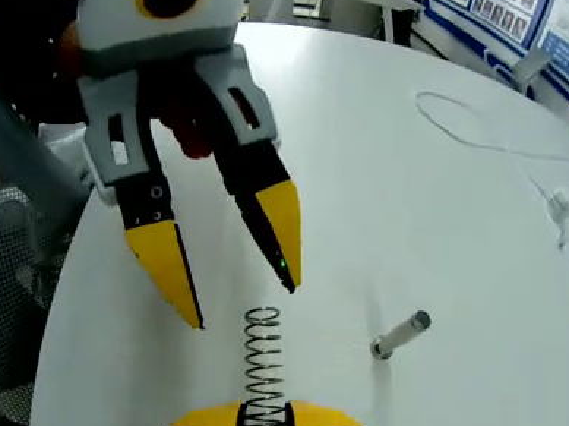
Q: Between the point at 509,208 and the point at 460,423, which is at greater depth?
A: point at 509,208
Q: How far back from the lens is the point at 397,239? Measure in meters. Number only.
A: 0.259
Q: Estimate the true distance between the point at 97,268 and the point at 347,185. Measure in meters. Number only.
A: 0.234
